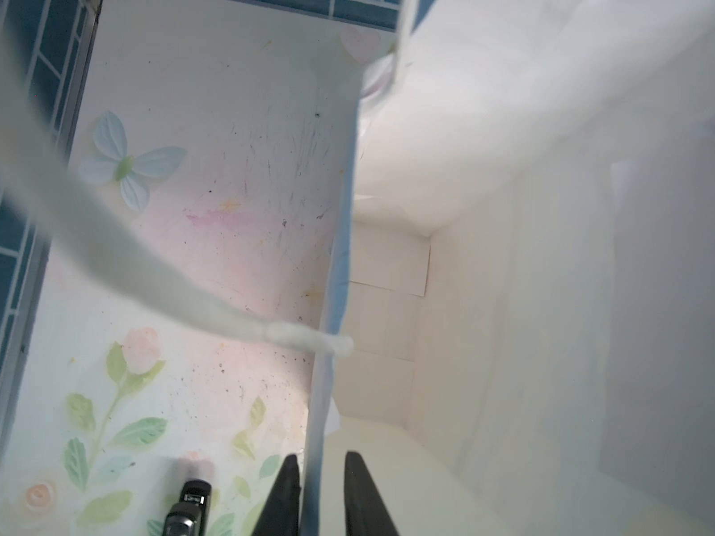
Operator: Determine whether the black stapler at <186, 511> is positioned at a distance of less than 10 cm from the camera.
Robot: No.
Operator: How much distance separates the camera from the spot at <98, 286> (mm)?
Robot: 298 mm.
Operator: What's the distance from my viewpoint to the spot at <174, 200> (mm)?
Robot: 331 mm.
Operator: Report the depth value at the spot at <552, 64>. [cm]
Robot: 13.0 cm.
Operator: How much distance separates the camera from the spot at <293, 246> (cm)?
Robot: 34.7 cm.
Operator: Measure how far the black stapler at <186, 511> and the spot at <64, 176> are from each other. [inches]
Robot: 14.3 in.
